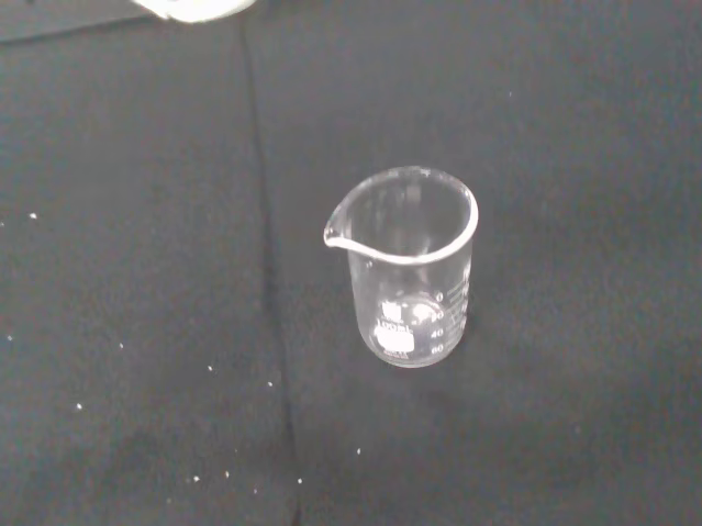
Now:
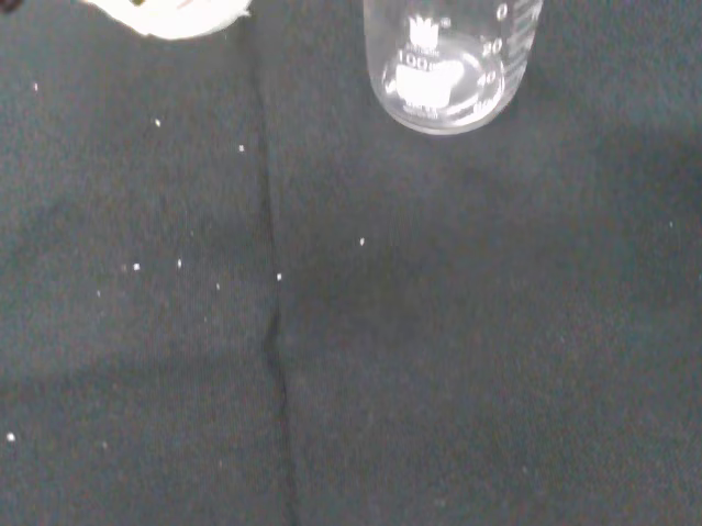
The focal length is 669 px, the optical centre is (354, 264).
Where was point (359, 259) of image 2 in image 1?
[357, 465]
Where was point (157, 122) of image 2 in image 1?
[209, 368]
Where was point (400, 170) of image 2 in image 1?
[383, 396]
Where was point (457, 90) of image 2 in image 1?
[419, 341]
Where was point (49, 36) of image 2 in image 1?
[131, 309]
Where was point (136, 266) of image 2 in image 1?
[196, 478]
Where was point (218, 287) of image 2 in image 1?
[255, 491]
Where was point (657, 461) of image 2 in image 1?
out of view
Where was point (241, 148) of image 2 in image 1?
[269, 384]
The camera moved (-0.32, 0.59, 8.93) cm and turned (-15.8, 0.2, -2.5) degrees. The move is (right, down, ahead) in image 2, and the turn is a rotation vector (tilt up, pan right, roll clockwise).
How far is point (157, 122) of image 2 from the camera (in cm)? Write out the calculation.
Match in image 1: (209, 368)
Lens distortion: small
Without the rotation = (209, 368) rotated by (15.8, -0.2, 2.5) degrees = (207, 176)
Disparity in y = 176 − 122 = 54 px
Pixels from centre = 176 − 264 = -88 px
Depth = (focal length × move down − pixels from centre × move ahead) / disparity = (669 × 0.59 − (-88) × 8.93) / 54 = (394.71 − (-785.84)) / 54 = 1180.55 / 54 = 21.9 cm
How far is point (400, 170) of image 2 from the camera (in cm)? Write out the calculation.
Match in image 1: (383, 396)
Lens distortion: small
Without the rotation = (383, 396) rotated by (15.8, -0.2, 2.5) degrees = (379, 211)
Disparity in y = 211 − 170 = 41 px
Pixels from centre = 211 − 264 = -53 px
Depth = (focal length × move down − pixels from centre × move ahead) / disparity = (669 × 0.59 − (-53) × 8.93) / 41 = (394.71 − (-473.29)) / 41 = 868 / 41 = 21.2 cm
